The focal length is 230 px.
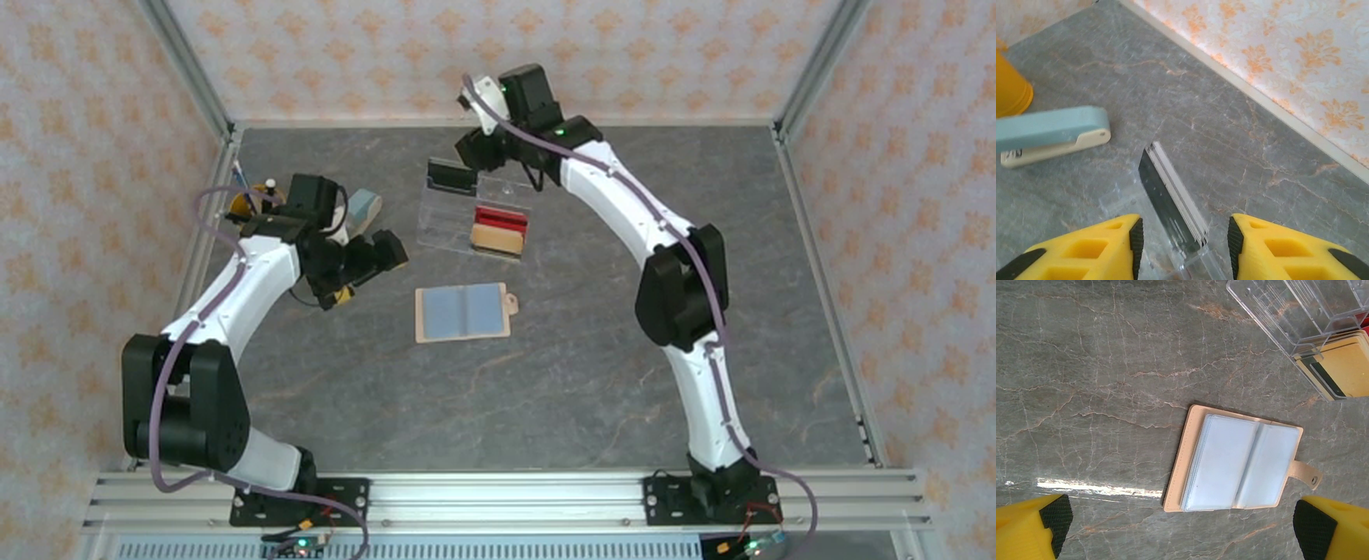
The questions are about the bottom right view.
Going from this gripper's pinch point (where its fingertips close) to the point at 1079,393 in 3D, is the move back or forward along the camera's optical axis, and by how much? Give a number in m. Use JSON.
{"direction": "forward", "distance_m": 0.068}

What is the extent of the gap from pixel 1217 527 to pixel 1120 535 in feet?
0.361

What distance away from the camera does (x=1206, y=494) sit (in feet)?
0.741

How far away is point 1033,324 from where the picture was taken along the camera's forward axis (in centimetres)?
14.0

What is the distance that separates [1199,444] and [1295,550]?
0.889 feet

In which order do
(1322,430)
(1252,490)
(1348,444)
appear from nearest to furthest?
(1252,490) → (1322,430) → (1348,444)

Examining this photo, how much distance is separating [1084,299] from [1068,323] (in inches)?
0.73

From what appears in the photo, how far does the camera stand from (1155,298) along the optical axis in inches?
6.53

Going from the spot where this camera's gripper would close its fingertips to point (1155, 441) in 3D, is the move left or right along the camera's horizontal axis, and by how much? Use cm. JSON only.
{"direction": "left", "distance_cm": 2.2}

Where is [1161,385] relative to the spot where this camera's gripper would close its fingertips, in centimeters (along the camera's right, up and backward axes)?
(-1.6, 6.3, -9.2)

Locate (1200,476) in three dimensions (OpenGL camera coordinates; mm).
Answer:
(20, -54, -218)

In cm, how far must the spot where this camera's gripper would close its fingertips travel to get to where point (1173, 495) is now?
12.8

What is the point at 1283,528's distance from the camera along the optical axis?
1.030 ft

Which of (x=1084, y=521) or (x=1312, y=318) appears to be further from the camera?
(x=1312, y=318)

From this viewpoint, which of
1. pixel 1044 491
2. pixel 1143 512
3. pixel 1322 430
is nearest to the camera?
pixel 1044 491

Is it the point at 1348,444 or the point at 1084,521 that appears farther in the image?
the point at 1348,444

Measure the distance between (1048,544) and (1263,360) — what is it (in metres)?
0.218

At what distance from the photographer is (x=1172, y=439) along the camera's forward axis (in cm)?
20.3

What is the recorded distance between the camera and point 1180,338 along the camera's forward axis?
18.2 centimetres

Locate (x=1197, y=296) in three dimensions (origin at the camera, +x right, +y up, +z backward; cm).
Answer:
(1.4, 9.7, -17.8)

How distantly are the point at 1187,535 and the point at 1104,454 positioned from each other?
0.131m

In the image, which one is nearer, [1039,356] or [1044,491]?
[1039,356]

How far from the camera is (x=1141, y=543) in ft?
0.717

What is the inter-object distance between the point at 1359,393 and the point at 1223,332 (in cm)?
17.3

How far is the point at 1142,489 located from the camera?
8.01 inches

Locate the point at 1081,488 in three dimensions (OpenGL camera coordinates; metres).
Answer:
(-0.078, -0.054, -0.180)

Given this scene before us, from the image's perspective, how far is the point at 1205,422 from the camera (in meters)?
0.207
